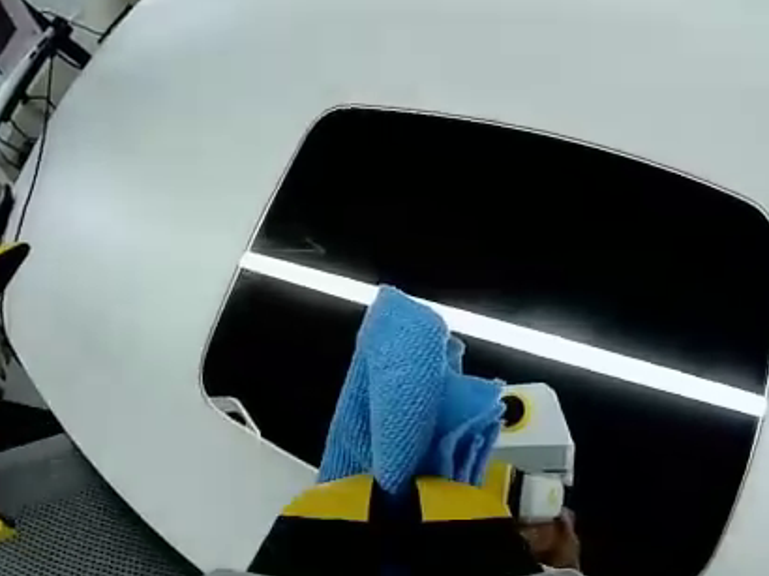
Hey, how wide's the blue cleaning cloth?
I'd say 4.7 centimeters.
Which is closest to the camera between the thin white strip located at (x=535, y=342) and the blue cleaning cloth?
The blue cleaning cloth is closer to the camera.
